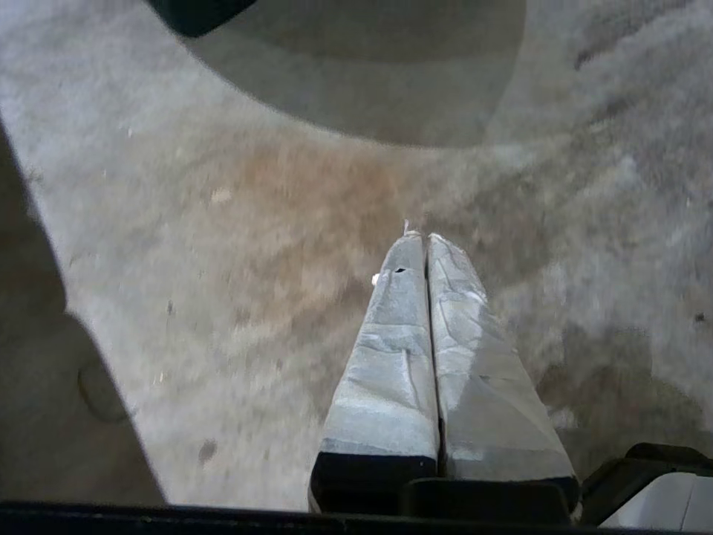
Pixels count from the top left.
The picture puts point (421, 128) at a depth of 0.698 m.
distance from point (472, 141) to point (342, 276) is roughly 0.272 m
Point (472, 141) is at a depth of 0.690 m.
The range from the camera to point (12, 271) is 0.676 m.
Point (566, 46) appears at a camera distance of 0.721 m.
